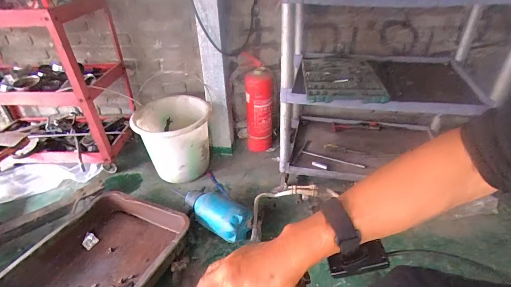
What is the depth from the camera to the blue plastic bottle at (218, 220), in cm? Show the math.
Edge pixels: (184, 195), (248, 231)
Actual size across the view: about 26.9 cm
Size in the image = sqrt((248 - 184)^2 + (231 - 195)^2) = 73 px
Focal length: about 300 px
Depth = focal length * actual size / size in the image = 300 * 26.9 / 73 = 110.5 cm
